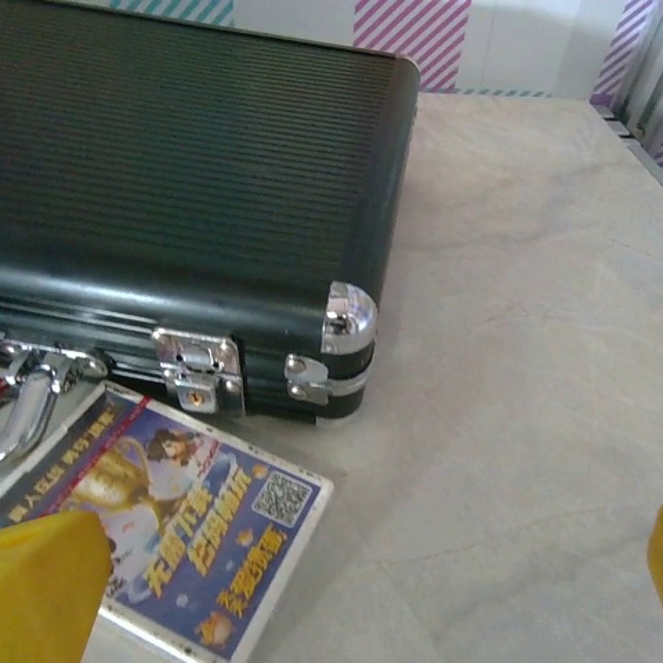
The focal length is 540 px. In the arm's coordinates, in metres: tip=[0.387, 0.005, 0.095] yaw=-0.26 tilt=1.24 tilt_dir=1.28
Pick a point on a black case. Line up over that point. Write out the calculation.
Black case: pixel (170, 181)
Where the gripper would land: below the image
Offset right in the image ≈ -0.070 m
Offset up in the image ≈ 0.130 m
Image right, in the arm's axes = (cos(yaw), sin(yaw)) = (cos(-0.26), sin(-0.26)) = (0.966, -0.257)
Image up, in the arm's axes = (-sin(yaw), cos(yaw)) = (0.257, 0.966)
Move = offset right × image right + offset up × image up = -0.070 × (0.966, -0.257) + 0.130 × (0.257, 0.966) = (-0.034, 0.144) m
Target = tip + move = (0.387, 0.005) + (-0.034, 0.144) = (0.353, 0.149) m
Length of the move = √((-0.034)² + 0.144²) = 0.148 m
Lined up to begin with (within 0.02 m)? 0.148 ≥ 0.02, so no
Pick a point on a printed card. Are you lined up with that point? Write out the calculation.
Printed card: pixel (176, 531)
Where the gripper would land: below the image
Offset right in the image ≈ -0.051 m
Offset up in the image ≈ 0.028 m
Image right, in the arm's axes = (cos(yaw), sin(yaw)) = (cos(-0.26), sin(-0.26)) = (0.966, -0.257)
Image up, in the arm's axes = (-sin(yaw), cos(yaw)) = (0.257, 0.966)
Move = offset right × image right + offset up × image up = -0.051 × (0.966, -0.257) + 0.028 × (0.257, 0.966) = (-0.042, 0.040) m
Target = tip + move = (0.387, 0.005) + (-0.042, 0.040) = (0.345, 0.045) m
Length of the move = √((-0.042)² + 0.040²) = 0.058 m
Lined up (within 0.02 m)? 0.058 ≥ 0.02, so no
